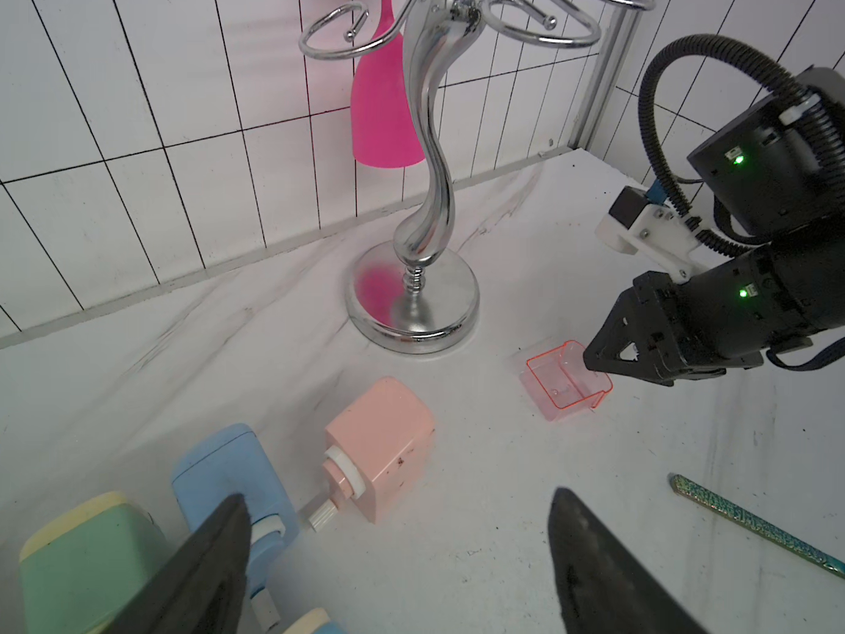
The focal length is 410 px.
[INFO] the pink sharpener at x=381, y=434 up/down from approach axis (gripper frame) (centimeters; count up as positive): -12
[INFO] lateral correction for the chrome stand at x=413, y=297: right
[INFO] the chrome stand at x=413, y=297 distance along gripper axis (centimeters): 31
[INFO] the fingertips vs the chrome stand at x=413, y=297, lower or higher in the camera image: lower
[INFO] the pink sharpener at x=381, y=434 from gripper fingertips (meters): 0.18
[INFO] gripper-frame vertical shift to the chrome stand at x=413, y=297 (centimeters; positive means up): -12
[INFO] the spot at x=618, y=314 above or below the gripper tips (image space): above
